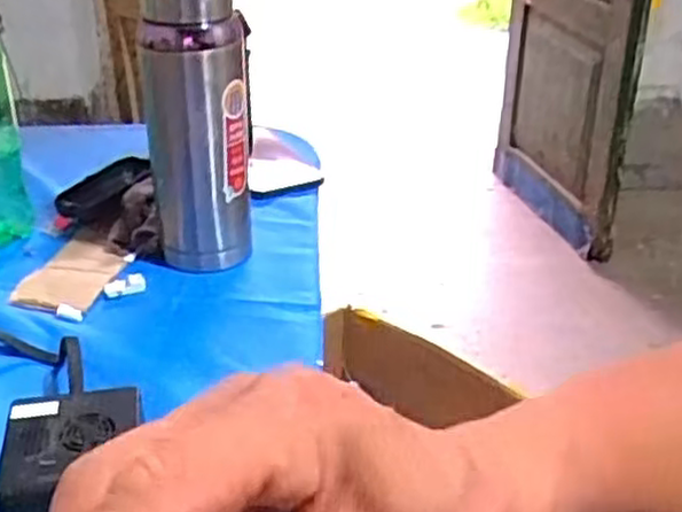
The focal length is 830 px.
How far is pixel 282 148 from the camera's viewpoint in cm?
101.8

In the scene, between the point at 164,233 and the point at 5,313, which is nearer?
the point at 5,313

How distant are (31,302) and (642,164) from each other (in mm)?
1734

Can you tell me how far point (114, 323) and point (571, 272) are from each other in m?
1.36

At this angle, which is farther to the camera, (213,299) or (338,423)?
(213,299)

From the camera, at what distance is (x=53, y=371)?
55.6 cm

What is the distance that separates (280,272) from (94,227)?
0.590ft

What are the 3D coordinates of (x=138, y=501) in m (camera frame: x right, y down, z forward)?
(-0.040, 0.048, 0.160)

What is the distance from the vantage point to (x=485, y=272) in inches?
71.59

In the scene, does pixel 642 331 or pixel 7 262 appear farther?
pixel 642 331

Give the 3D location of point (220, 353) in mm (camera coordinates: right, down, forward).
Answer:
(-83, 67, 568)

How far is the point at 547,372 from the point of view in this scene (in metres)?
1.61

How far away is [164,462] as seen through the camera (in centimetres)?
16.6

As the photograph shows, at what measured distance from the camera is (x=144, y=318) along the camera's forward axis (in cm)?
60.9

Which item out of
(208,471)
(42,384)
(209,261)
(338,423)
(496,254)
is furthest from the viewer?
(496,254)

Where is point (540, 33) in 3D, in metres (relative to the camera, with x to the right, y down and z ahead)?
(0.450, -0.502, 1.913)

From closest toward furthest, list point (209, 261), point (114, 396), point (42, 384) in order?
point (114, 396) < point (42, 384) < point (209, 261)

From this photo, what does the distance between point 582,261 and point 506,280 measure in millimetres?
176

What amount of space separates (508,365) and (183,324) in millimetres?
1111

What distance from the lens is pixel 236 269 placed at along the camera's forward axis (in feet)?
2.21

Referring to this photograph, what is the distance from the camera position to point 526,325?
1671 millimetres

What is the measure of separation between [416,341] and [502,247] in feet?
2.26

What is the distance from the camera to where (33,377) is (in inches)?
21.75
